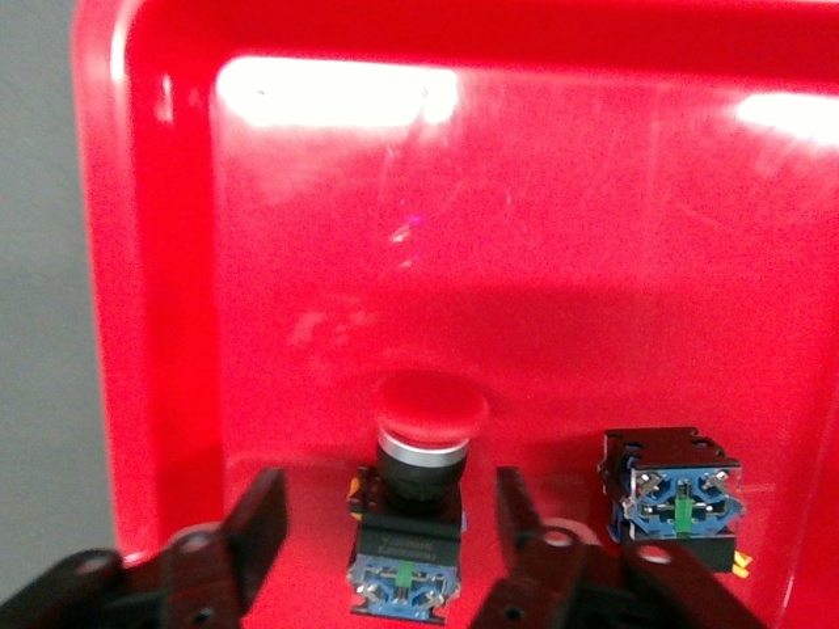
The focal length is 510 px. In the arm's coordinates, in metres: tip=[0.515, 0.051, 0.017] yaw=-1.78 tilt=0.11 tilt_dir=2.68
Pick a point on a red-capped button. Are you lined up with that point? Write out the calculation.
Red-capped button: at (417, 498)
Spot straight below the gripper: (391, 512)
Offset right in the image ≈ 0.009 m
Offset up in the image ≈ 0.006 m
Image right, in the arm's axes = (cos(yaw), sin(yaw)) = (cos(-1.78), sin(-1.78)) = (-0.208, -0.978)
Image up, in the arm's axes = (-sin(yaw), cos(yaw)) = (0.978, -0.208)
Move = offset right × image right + offset up × image up = 0.009 × (-0.208, -0.978) + 0.006 × (0.978, -0.208) = (0.004, -0.010) m
Target = tip + move = (0.515, 0.051) + (0.004, -0.010) = (0.519, 0.041) m
Length of the move = √(0.004² + (-0.010)²) = 0.011 m
Lined up (within 0.02 m)? 0.011 < 0.02, so yes
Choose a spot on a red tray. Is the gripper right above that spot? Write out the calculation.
Red tray: at (144, 262)
Spot straight below the gripper: (391, 512)
Offset right in the image ≈ -0.070 m
Offset up in the image ≈ 0.082 m
Image right, in the arm's axes = (cos(yaw), sin(yaw)) = (cos(-1.78), sin(-1.78)) = (-0.208, -0.978)
Image up, in the arm's axes = (-sin(yaw), cos(yaw)) = (0.978, -0.208)
Move = offset right × image right + offset up × image up = -0.070 × (-0.208, -0.978) + 0.082 × (0.978, -0.208) = (0.095, 0.051) m
Target = tip + move = (0.515, 0.051) + (0.095, 0.051) = (0.610, 0.102) m
Length of the move = √(0.095² + 0.051²) = 0.108 m
Lined up (within 0.02 m)? 0.108 ≥ 0.02, so no
